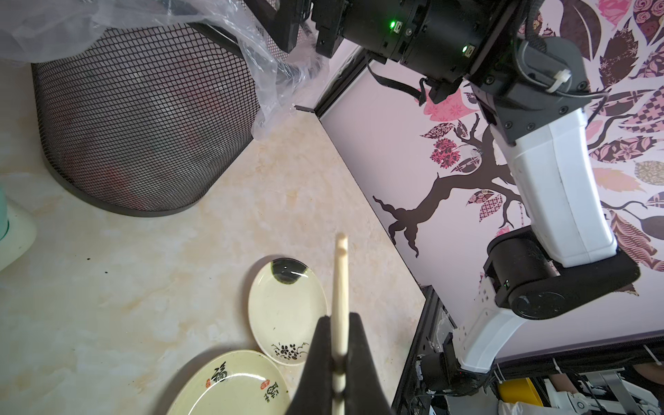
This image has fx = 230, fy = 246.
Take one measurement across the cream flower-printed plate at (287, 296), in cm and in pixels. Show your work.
Real span ≈ 14.7 cm
Edges: (264, 352), (305, 265)
Span in the image = sqrt((305 - 264)^2 + (352 - 265)^2) = 96 px
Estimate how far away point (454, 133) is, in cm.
72.3
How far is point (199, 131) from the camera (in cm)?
21.6
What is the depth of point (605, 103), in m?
0.556
